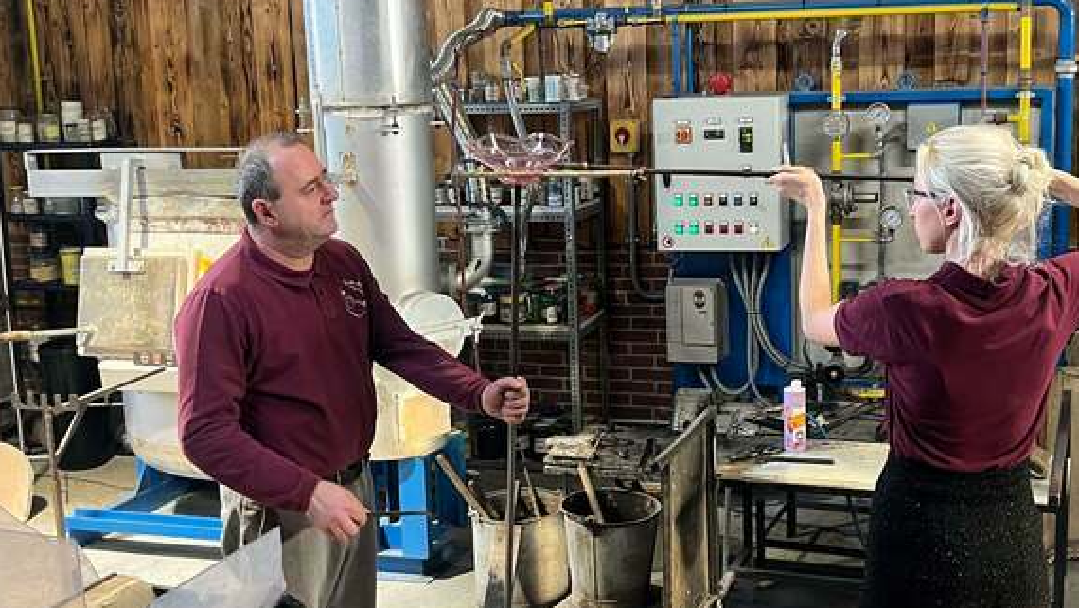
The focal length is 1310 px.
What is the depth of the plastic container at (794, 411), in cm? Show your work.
Opposite edges: (795, 379), (794, 452)
Physical size ≈ 21.7 cm
Apparent size = √((795 − 794)² + (452 − 379)²) = 73 px
Depth = focal length × physical size ÷ apparent size = 1310 × 21.7 ÷ 73 = 389.4 cm
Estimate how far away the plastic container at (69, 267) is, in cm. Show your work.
Opposite edges: (69, 247), (69, 286)
Physical size ≈ 17.8 cm
Apparent size = 286 − 247 = 39 px
Depth = focal length × physical size ÷ apparent size = 1310 × 17.8 ÷ 39 = 597.9 cm
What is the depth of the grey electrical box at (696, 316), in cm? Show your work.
Opposite edges: (696, 278), (696, 365)
Physical size ≈ 34.3 cm
Apparent size = 365 − 278 = 87 px
Depth = focal length × physical size ÷ apparent size = 1310 × 34.3 ÷ 87 = 516.5 cm
